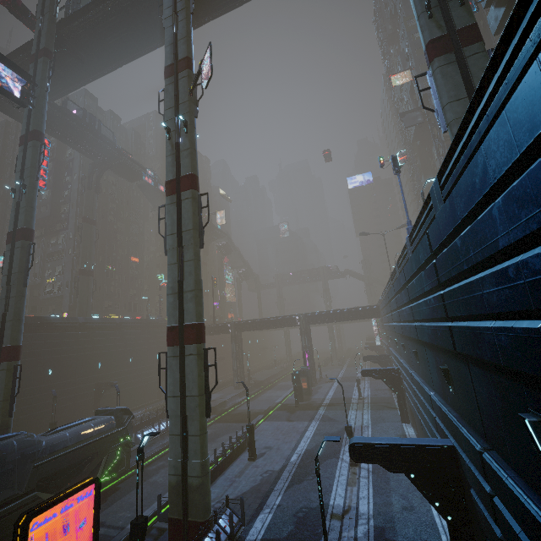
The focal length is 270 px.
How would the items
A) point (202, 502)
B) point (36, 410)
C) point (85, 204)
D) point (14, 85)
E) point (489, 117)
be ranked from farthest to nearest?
point (85, 204), point (36, 410), point (14, 85), point (202, 502), point (489, 117)

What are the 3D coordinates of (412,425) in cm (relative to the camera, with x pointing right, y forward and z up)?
(1281, 2447, -1403)

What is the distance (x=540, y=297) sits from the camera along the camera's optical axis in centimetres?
347

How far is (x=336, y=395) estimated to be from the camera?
125 feet

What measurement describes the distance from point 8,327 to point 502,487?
27644mm

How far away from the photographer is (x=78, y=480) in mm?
17578

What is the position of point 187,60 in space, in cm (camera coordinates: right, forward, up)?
(-566, 1839, 1428)

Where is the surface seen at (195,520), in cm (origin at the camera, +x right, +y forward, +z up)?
(-347, 1253, -1157)

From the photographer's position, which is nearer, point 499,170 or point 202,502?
point 499,170

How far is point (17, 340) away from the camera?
19562 mm

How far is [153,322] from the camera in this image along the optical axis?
5056 cm

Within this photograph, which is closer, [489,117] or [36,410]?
[489,117]

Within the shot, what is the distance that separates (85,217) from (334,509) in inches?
2004

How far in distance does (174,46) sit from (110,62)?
18779 millimetres

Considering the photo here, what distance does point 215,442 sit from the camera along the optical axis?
28.0 metres

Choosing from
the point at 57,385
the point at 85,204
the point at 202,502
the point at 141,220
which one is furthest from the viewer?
the point at 141,220

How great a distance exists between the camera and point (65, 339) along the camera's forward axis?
35156 millimetres

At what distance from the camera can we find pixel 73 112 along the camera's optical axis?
39.5 metres

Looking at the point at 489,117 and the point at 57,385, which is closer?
the point at 489,117

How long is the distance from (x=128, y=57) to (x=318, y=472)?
137ft

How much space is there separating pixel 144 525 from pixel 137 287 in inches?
2188

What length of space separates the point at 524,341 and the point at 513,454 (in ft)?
10.8

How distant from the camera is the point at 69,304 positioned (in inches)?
1801
